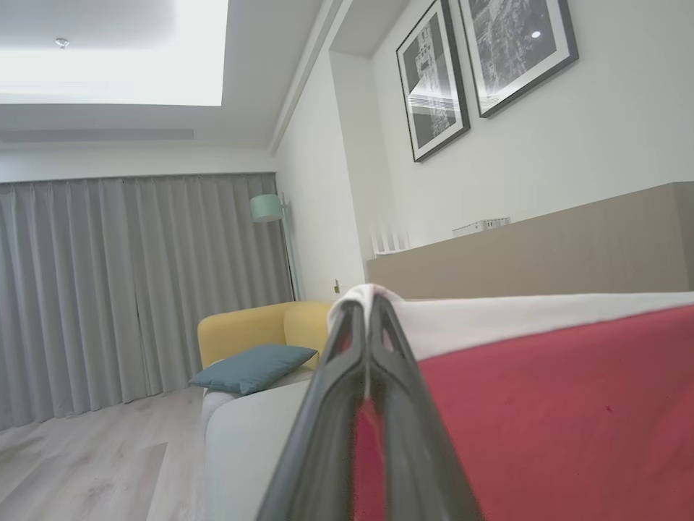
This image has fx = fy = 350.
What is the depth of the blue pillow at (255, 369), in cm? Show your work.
Real size ≈ 52.9 cm
Endpoints: (207, 389), (308, 348)
Size in the image = √((308 - 207)² + (389 - 348)²) = 109 px
Distance = focal length × real size / size in the image = 350 × 52.9 / 109 = 169.9 cm
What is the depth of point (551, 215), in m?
0.919
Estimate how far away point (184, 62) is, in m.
2.392
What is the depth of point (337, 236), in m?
2.392
